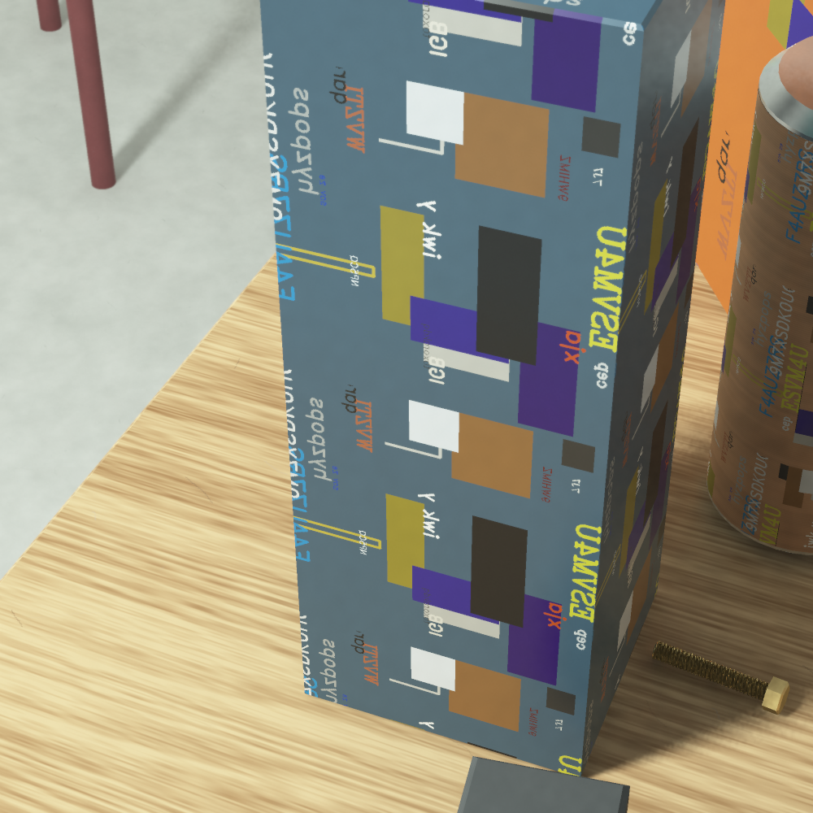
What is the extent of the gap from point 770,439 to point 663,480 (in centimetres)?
3.8

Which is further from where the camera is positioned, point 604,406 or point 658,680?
point 658,680

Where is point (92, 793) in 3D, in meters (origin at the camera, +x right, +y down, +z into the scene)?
(-0.075, 0.092, 0.442)

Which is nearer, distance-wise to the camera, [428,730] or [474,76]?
[474,76]

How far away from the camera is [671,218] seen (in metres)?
0.379

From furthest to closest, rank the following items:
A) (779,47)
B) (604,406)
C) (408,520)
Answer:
(779,47) > (408,520) > (604,406)

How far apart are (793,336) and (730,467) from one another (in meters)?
0.054

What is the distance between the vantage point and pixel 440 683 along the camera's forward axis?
0.441 m

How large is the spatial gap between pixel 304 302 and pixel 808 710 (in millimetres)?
173

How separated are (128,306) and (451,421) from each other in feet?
5.215

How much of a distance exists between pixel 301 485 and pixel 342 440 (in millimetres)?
20

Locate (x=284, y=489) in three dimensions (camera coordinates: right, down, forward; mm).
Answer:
(-34, 23, 522)

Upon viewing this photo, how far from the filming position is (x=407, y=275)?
0.366m

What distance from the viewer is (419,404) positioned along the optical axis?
387 mm

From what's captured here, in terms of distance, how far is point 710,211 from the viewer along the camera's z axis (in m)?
0.580

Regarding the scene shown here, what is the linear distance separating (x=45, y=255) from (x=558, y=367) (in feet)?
5.604

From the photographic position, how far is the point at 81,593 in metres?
0.491

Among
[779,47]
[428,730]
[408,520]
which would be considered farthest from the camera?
[779,47]

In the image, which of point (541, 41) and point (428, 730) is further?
point (428, 730)

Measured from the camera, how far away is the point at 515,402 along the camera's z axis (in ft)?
1.234

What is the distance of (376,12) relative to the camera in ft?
1.087

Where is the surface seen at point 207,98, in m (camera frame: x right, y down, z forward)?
(-0.242, -0.374, 2.259)

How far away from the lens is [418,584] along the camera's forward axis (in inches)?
16.61
